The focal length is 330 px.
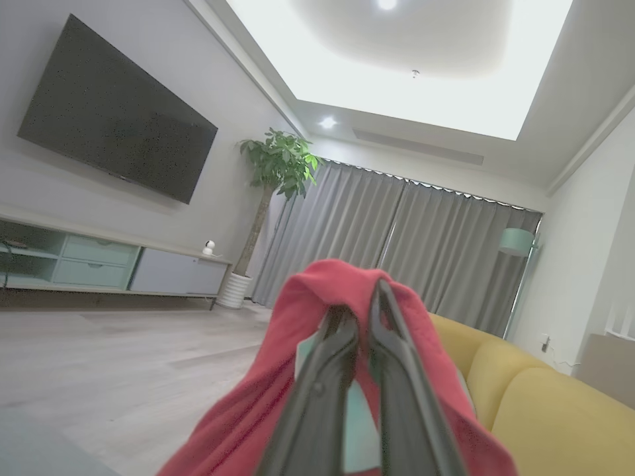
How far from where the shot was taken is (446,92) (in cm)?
262.0

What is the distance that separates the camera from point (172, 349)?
6.529ft

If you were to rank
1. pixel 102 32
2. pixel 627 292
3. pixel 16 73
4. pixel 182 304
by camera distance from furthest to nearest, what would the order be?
pixel 182 304 > pixel 102 32 > pixel 16 73 > pixel 627 292

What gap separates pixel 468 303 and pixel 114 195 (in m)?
3.24

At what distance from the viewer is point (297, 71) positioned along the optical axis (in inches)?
129.67

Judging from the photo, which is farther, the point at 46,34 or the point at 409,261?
the point at 409,261

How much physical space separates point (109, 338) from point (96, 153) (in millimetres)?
1128

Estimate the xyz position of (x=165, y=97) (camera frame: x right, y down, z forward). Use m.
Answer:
(-1.061, -0.983, 2.509)

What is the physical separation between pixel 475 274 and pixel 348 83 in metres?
2.29

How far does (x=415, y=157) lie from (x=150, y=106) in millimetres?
2624

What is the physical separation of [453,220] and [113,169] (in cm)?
305.4

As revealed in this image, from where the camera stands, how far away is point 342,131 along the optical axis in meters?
4.02

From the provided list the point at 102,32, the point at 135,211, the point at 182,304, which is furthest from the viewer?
the point at 182,304

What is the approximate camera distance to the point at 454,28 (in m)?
2.06

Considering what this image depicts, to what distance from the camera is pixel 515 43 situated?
1.92 m

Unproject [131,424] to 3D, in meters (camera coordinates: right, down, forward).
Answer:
(-0.673, 0.674, 1.202)

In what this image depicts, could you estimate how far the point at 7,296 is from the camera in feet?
6.52

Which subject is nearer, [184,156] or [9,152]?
[9,152]

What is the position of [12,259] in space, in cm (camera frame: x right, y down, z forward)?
(-155.0, 11.3, 180.5)

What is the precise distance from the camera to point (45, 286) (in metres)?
1.88

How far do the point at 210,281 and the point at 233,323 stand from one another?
0.42 meters

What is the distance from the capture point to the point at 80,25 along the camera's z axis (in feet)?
6.45

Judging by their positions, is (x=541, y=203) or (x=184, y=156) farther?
(x=541, y=203)
